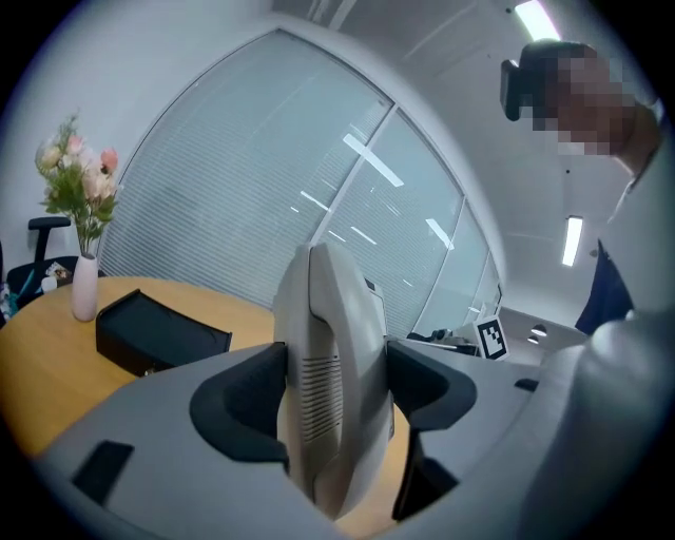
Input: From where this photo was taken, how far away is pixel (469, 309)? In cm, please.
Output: Around 176.9 cm.
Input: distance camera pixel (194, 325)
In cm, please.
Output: Maybe 26.6 cm.
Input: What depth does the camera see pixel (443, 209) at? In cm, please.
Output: Approximately 121.8 cm.
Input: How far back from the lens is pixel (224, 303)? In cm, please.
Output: It's roughly 56.4 cm from the lens.
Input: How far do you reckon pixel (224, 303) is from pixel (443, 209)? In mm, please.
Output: Close to 1691 mm.
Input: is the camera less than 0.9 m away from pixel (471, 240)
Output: no
